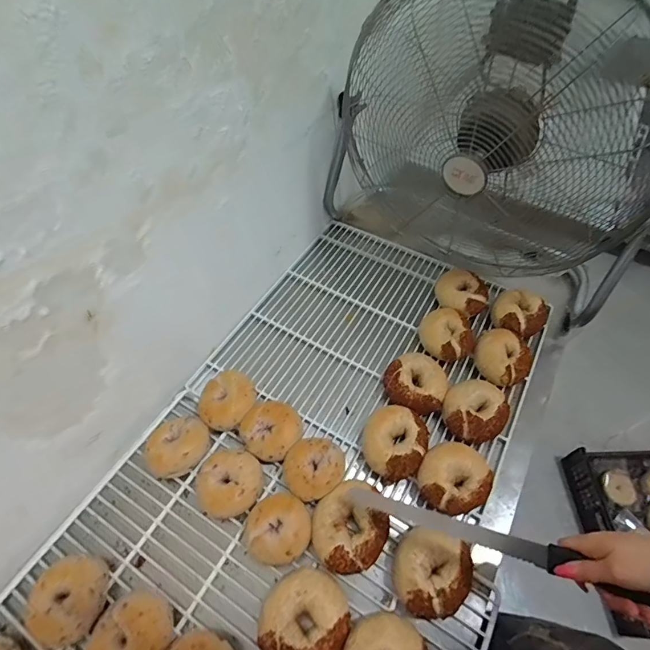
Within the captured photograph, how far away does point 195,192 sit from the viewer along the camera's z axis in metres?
0.577

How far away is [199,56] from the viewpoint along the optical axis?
1.552ft

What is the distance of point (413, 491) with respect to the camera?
661mm

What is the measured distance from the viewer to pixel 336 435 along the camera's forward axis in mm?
705

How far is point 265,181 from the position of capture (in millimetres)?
700

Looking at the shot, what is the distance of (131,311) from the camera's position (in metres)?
0.581

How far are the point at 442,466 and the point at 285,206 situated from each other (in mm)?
544

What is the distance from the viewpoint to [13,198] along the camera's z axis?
394mm

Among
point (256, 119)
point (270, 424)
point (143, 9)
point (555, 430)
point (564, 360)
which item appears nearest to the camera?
point (143, 9)

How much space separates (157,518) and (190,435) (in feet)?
0.412

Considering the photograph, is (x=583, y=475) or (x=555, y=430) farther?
(x=555, y=430)

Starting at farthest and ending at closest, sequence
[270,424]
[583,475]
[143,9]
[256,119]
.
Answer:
[583,475]
[270,424]
[256,119]
[143,9]

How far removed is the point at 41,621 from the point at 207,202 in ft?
1.936

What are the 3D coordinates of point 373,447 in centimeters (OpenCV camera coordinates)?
(8.0, 19.4, 65.4)

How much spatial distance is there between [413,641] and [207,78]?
74.5 cm

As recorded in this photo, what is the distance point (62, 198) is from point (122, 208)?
0.221 feet

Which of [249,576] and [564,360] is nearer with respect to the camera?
[249,576]

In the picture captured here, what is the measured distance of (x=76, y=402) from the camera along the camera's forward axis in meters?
0.574

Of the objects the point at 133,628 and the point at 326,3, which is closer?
the point at 133,628

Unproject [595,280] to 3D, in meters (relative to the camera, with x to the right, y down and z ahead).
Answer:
(0.566, -0.093, 0.789)

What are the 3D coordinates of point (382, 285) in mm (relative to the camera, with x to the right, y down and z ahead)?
(127, -87, 850)

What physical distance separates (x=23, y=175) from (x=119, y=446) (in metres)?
0.467

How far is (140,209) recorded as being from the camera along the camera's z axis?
20.20 inches
